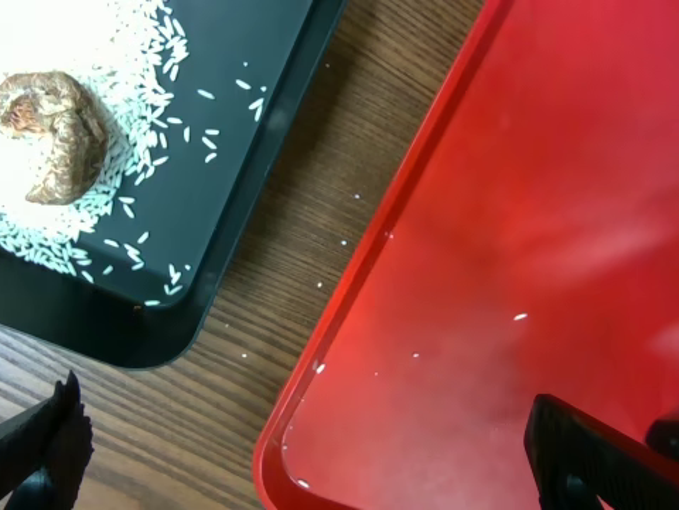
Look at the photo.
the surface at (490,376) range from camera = 244 millimeters.
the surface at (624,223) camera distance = 231 millimeters.
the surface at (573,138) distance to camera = 216 millimeters.
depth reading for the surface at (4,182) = 179 millimeters.
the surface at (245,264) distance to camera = 210 millimeters.
